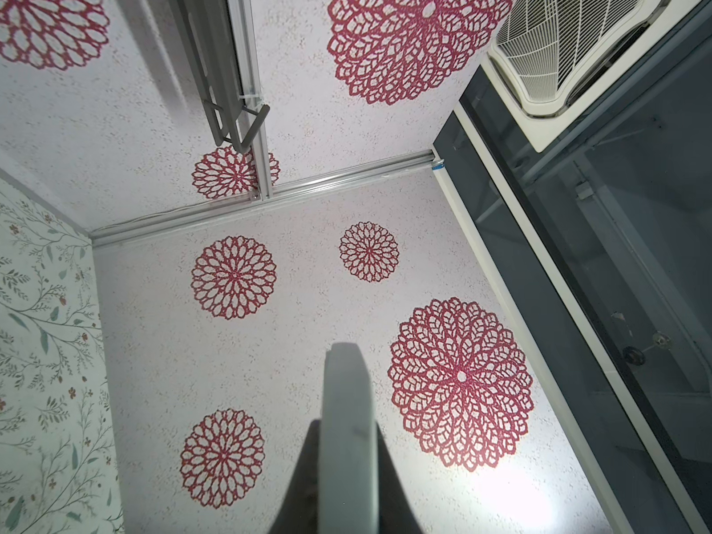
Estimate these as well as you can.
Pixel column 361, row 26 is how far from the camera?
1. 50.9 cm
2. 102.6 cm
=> 1. 50.9 cm
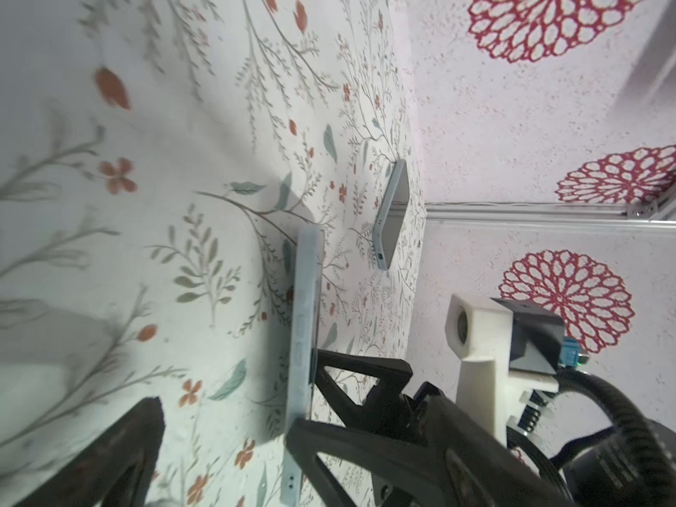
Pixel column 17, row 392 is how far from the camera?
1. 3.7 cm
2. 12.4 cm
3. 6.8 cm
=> 3. 6.8 cm
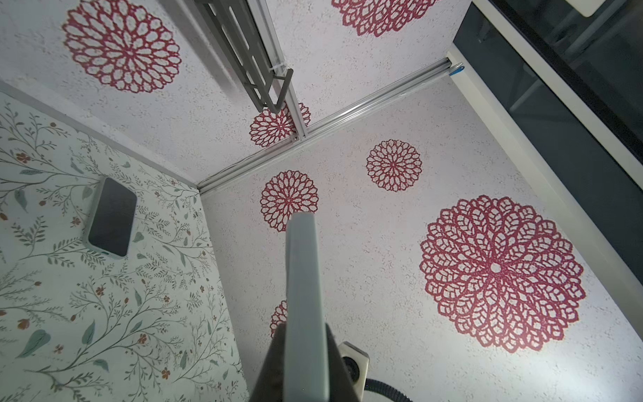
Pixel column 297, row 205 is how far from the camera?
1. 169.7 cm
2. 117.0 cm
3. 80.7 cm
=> 3. 80.7 cm
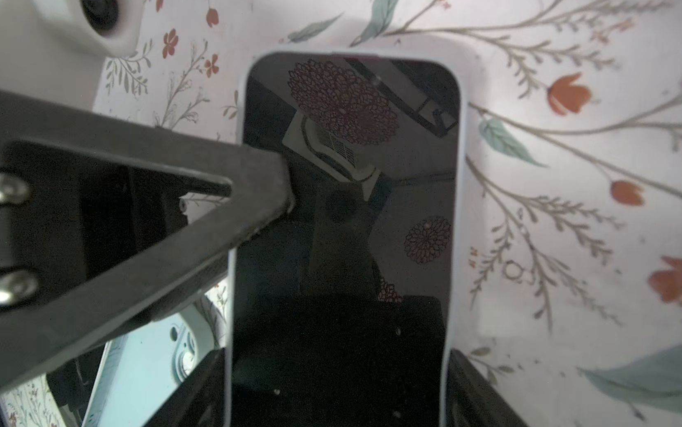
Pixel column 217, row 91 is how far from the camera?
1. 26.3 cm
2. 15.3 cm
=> 2. 15.3 cm
